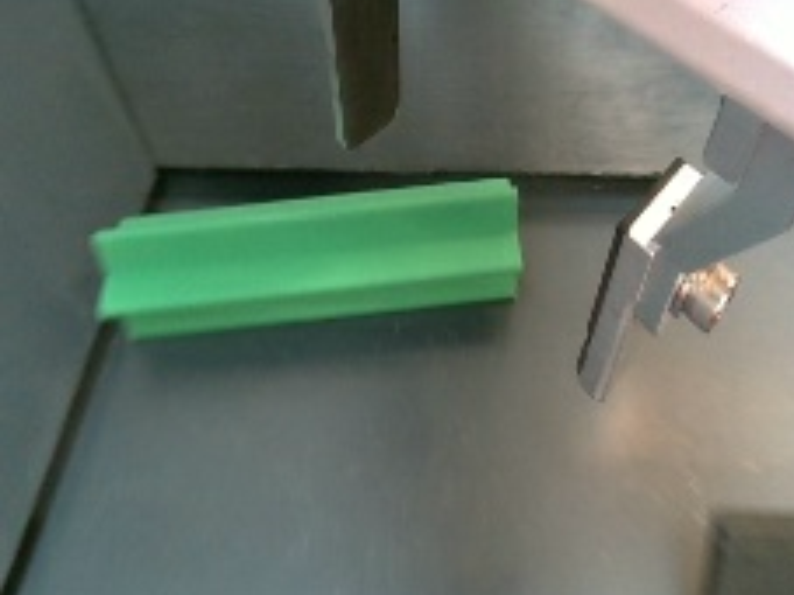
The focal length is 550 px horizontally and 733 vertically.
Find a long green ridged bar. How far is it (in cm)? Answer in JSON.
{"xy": [445, 243], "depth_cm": 19.7}
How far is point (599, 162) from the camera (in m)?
0.23
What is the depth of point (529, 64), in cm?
22.2
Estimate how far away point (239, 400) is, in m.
0.20
